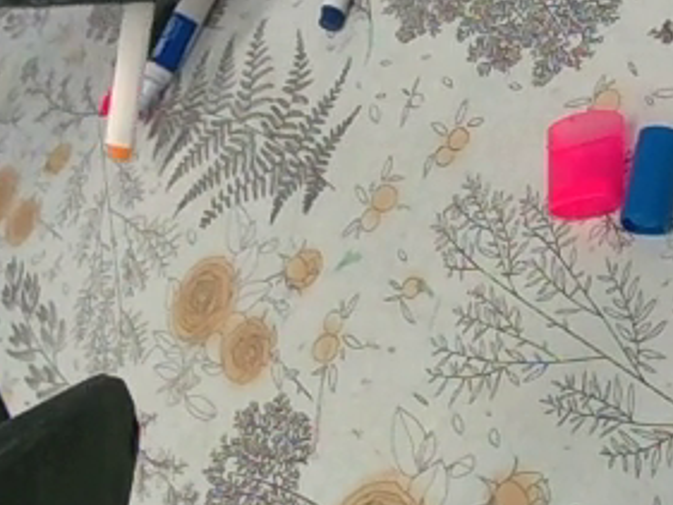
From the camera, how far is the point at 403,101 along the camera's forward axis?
0.410 m

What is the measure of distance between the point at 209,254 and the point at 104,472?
12.53 inches

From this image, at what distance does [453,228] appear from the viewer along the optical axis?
1.206 feet

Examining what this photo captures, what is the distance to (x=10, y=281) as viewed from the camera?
56.0 centimetres

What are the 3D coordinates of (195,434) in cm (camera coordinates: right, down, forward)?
(-5.5, 7.3, 41.8)

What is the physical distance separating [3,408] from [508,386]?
0.958 feet

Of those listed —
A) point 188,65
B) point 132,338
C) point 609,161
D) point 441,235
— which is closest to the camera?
point 609,161

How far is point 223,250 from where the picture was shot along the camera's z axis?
0.450 meters

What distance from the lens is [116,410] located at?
0.145 m

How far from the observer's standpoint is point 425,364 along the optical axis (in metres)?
0.353

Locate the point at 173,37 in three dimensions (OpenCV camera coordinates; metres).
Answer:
(-0.078, -0.105, 0.519)

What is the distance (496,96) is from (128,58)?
0.668 feet

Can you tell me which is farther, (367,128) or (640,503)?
(367,128)

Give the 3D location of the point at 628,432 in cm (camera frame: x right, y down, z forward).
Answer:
(8.5, 5.2, 29.4)

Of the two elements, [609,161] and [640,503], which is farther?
[609,161]

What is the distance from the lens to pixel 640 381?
29.7 centimetres

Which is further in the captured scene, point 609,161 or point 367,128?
point 367,128

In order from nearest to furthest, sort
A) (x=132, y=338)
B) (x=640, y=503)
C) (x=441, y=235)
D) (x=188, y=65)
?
(x=640, y=503) → (x=441, y=235) → (x=132, y=338) → (x=188, y=65)

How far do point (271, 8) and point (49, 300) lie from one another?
0.181 meters

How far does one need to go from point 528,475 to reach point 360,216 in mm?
132

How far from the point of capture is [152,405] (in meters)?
0.444

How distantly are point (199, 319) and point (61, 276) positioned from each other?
119mm

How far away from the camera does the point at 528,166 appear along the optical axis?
356 millimetres
